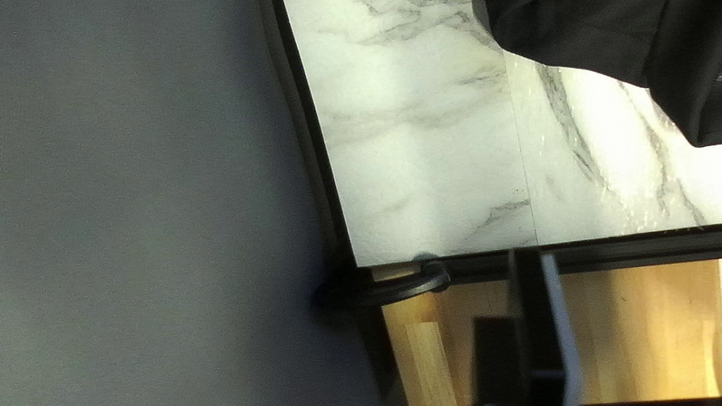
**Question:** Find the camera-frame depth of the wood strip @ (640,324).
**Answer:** That's 24.1 inches.

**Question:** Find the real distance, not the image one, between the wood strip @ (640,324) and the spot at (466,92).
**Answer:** Straight line: 9.4 inches.

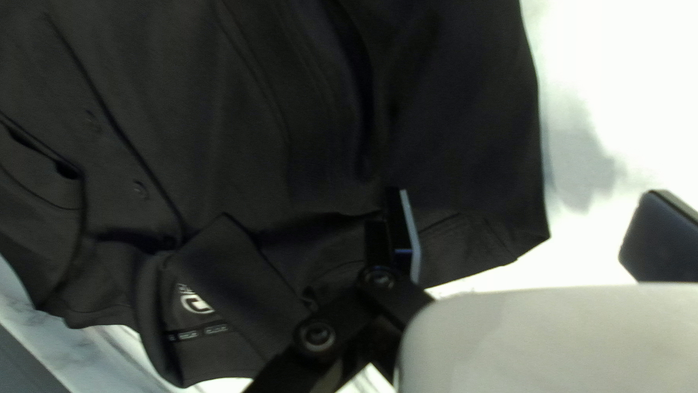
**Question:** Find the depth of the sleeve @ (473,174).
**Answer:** That's 6.9 inches.

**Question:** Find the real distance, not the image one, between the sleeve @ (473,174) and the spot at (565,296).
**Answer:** Straight line: 4.1 inches.

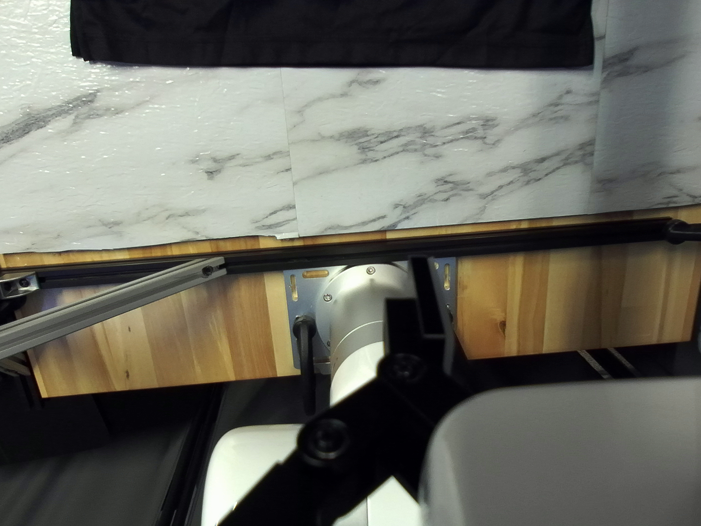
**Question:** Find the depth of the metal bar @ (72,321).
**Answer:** That's 16.9 inches.

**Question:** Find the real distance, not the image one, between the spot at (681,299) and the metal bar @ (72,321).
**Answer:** Straight line: 24.9 inches.

